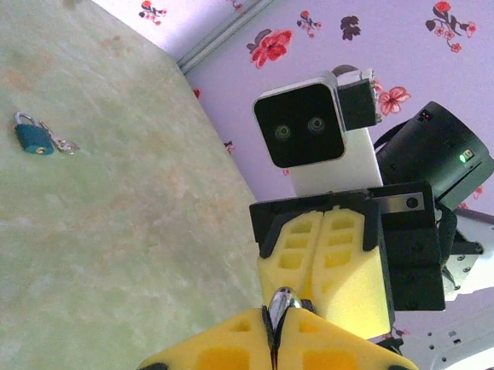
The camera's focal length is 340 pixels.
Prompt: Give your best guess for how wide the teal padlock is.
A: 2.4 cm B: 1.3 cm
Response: A

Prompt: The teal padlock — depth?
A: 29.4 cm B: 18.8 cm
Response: A

